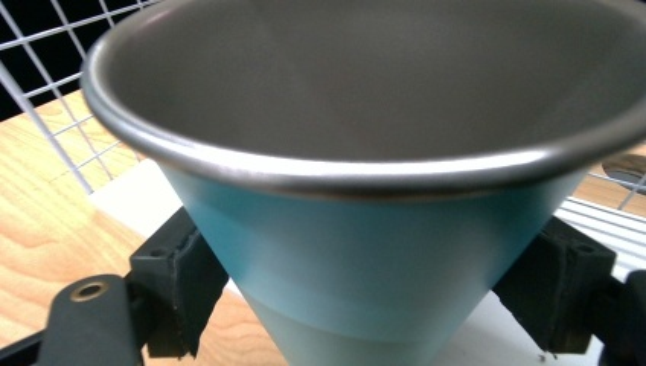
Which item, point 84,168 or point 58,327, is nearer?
point 58,327

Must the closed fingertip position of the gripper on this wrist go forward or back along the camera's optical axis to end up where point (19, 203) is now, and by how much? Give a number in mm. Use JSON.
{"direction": "forward", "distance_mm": 144}

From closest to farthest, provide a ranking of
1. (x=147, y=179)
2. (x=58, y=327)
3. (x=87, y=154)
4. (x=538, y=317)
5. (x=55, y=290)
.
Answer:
(x=58, y=327) < (x=538, y=317) < (x=55, y=290) < (x=147, y=179) < (x=87, y=154)

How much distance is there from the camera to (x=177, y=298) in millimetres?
67

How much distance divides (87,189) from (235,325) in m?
0.154

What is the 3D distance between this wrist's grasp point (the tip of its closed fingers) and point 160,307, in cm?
6.4

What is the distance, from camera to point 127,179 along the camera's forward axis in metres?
0.254

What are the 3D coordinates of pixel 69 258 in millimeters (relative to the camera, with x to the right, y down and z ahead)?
(-166, 50, 215)

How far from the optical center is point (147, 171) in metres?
0.260

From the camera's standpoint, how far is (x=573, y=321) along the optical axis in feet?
0.224

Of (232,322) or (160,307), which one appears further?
(232,322)

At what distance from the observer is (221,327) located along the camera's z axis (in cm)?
17.6

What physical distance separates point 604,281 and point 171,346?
0.090 metres

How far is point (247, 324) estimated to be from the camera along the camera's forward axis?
6.98 inches

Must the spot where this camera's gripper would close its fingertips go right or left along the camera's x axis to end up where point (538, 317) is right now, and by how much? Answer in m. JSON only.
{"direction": "right", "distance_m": 0.039}

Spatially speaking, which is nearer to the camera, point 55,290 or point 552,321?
point 552,321

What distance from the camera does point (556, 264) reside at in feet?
0.222

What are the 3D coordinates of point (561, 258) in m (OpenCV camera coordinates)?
(0.049, 0.015, 0.067)

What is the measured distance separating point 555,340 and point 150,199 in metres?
0.240

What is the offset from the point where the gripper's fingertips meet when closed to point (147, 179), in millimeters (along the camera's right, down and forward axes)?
(-143, -9, 140)

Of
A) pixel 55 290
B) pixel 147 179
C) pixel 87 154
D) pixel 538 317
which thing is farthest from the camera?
pixel 87 154

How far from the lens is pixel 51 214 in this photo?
0.246 metres

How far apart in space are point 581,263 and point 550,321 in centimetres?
1.5

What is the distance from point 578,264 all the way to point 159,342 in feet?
0.285

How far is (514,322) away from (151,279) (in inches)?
6.50

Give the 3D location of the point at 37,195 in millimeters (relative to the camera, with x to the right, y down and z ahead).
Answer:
(-228, 11, 262)

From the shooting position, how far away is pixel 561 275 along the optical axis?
2.64 inches
